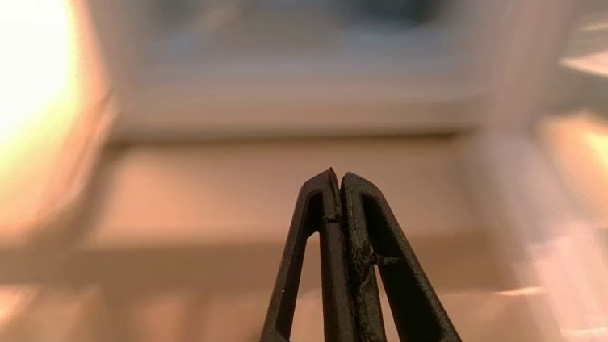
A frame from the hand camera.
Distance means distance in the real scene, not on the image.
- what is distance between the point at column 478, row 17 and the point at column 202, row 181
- Somewhere around 27.2 cm.
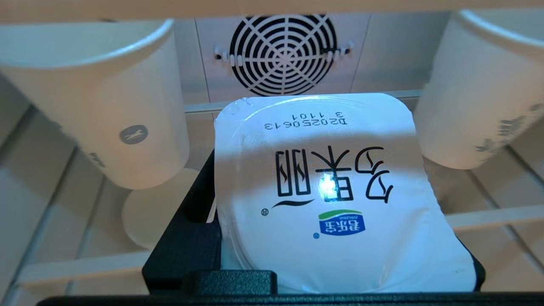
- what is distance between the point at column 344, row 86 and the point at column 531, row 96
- Somewhere around 12.9 cm.
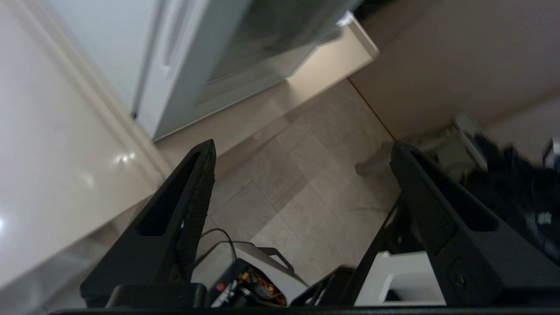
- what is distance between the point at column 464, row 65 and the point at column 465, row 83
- Somewhere around 11.3 cm.
